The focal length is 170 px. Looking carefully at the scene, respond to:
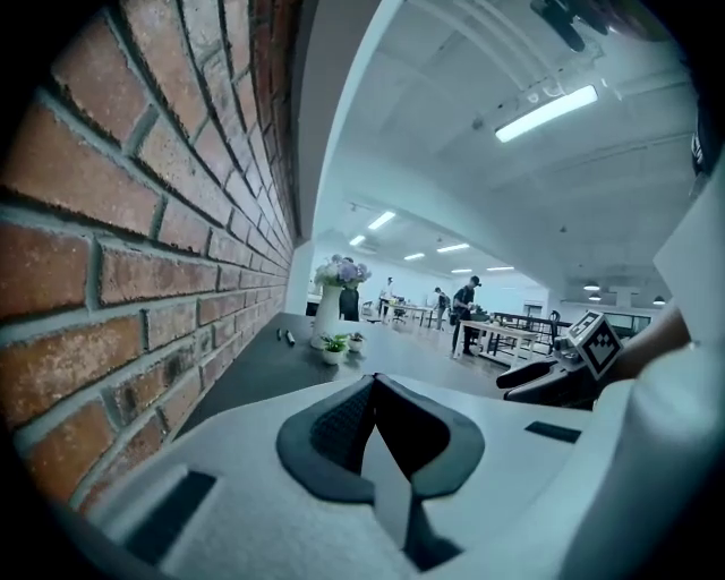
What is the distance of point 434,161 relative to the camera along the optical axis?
2182 mm

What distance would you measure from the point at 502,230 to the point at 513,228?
421 millimetres

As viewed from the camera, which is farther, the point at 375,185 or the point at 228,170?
the point at 375,185

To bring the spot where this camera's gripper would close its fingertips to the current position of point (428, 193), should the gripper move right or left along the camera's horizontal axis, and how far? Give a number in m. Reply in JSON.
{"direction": "right", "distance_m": 0.877}

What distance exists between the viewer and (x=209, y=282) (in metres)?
0.234

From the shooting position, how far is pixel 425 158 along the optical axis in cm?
212.9

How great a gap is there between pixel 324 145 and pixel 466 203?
2875 mm

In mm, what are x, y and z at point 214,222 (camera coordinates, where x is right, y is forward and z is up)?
(-251, 216, 112)

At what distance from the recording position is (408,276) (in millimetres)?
5017

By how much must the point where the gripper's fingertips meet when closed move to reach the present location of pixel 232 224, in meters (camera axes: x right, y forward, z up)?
(-0.281, 0.173, 0.187)

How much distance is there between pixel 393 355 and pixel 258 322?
559 mm

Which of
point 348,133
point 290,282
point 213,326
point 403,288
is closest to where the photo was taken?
point 213,326

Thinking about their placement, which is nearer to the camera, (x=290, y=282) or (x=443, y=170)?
(x=290, y=282)

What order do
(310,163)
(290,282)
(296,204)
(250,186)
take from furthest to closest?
(290,282) > (296,204) > (310,163) > (250,186)

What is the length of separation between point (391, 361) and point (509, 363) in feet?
10.708

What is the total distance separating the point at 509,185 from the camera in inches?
83.52

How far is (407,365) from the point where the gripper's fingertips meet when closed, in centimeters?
52.3

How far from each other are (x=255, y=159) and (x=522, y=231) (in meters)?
4.613

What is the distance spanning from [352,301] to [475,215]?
2529mm

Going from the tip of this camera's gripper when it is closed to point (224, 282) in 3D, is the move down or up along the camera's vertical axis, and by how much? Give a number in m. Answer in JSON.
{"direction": "up", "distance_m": 0.070}

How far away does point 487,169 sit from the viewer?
197.5 cm

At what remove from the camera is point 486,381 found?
45.9cm

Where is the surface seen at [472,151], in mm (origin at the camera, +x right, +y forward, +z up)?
(1450, 1742, 1918)

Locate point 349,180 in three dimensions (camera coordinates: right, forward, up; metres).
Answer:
(-0.208, 1.797, 1.286)

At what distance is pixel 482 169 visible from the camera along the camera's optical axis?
2.022 meters

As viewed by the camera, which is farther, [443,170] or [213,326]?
[443,170]

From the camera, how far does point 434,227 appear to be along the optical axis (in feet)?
7.893
